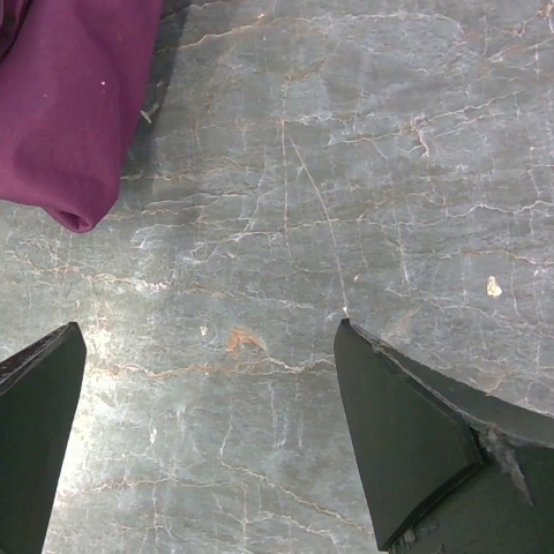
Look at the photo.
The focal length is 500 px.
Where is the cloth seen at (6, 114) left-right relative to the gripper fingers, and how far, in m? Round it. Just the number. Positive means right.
-0.08
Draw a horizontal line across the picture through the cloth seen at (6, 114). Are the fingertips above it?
no
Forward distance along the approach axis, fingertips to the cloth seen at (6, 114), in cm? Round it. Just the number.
10
